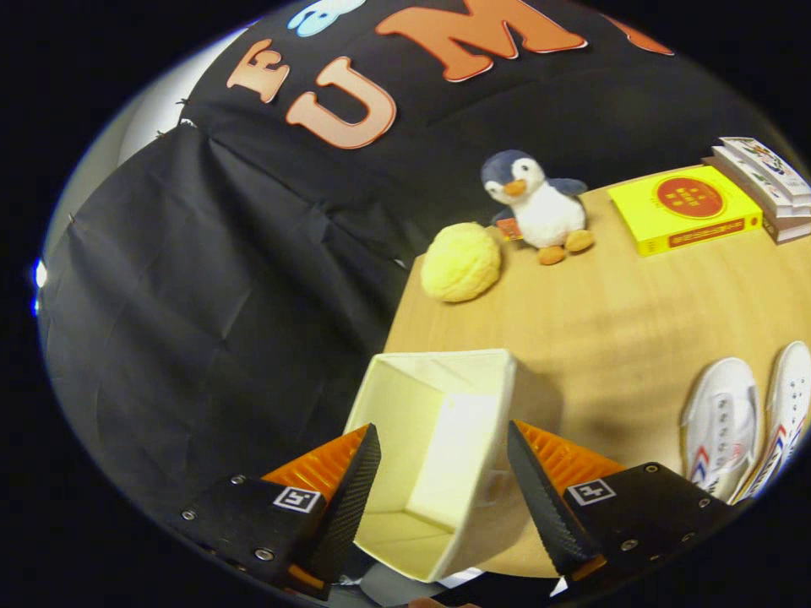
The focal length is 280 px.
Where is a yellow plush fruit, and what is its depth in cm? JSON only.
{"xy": [459, 268], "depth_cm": 46.0}
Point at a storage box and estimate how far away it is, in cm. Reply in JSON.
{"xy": [445, 518], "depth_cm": 29.5}
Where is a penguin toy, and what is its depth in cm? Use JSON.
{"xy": [547, 208], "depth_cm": 38.8}
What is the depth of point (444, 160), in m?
0.613
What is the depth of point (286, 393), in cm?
75.4
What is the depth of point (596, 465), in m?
0.084
